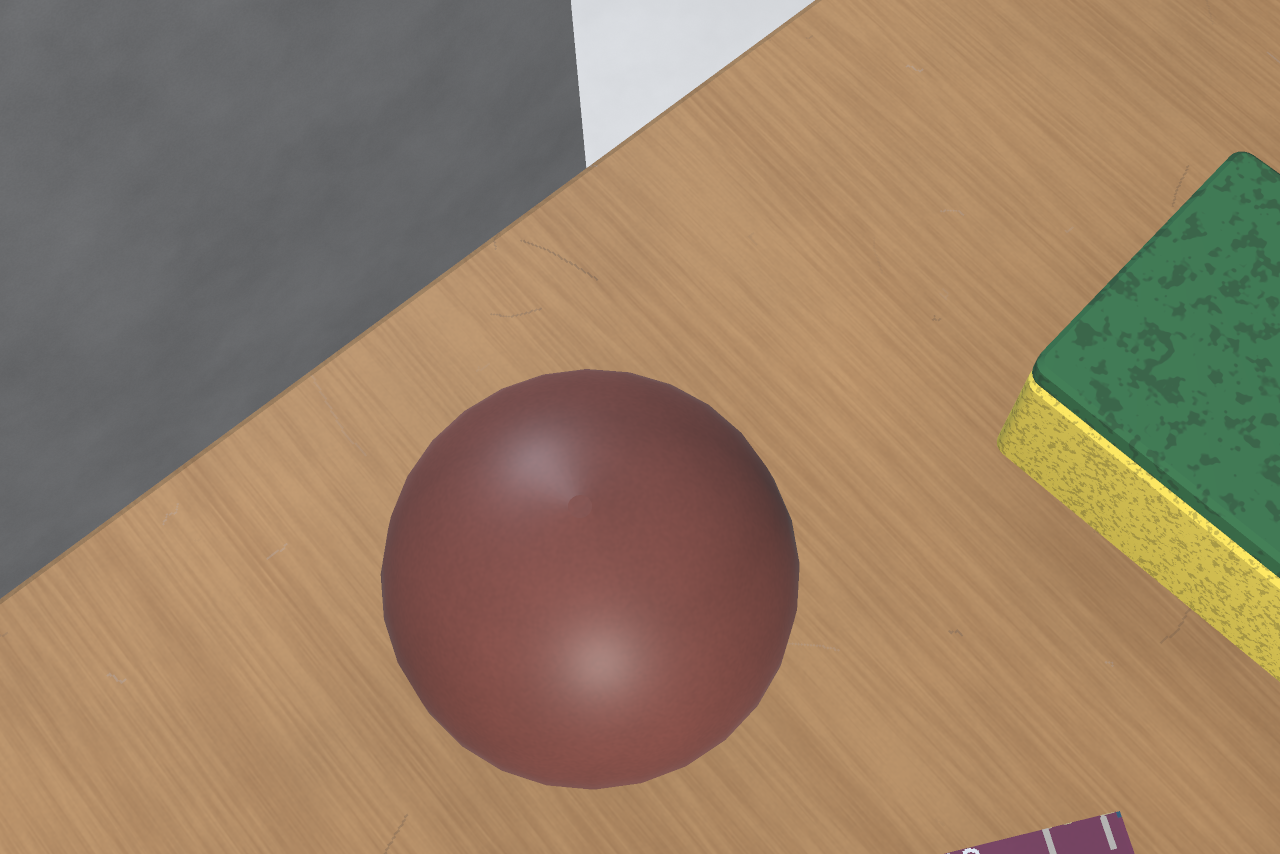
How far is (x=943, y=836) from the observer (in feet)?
0.888

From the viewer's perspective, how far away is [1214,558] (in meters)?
0.264

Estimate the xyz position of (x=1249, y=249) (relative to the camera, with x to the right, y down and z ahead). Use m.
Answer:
(0.104, -0.030, 0.270)

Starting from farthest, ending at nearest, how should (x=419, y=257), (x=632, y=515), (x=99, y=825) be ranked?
(x=419, y=257)
(x=99, y=825)
(x=632, y=515)

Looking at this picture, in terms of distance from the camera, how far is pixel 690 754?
0.787 ft

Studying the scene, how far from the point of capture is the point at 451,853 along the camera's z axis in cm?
27.1

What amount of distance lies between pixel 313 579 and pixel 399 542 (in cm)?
5.8

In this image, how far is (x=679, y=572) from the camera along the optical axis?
0.224 metres

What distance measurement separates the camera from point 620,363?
1.004ft

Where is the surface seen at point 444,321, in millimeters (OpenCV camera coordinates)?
(-38, -21, 310)

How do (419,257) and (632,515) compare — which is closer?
(632,515)

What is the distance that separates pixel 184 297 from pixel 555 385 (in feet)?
1.548

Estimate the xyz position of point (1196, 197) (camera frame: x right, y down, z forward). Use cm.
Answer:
(9.6, -4.0, 27.4)

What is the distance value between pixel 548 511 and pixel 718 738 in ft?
0.156

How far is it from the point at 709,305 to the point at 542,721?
0.360 ft

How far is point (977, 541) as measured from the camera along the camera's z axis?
0.954 ft

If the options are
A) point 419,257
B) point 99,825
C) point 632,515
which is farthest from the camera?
point 419,257

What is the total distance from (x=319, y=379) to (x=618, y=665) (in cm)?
11.0

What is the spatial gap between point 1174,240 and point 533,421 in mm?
118

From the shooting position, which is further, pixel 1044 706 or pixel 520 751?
pixel 1044 706

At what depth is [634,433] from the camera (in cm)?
23.2

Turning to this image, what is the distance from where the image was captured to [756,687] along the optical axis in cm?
24.0

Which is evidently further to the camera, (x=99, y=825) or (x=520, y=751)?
(x=99, y=825)
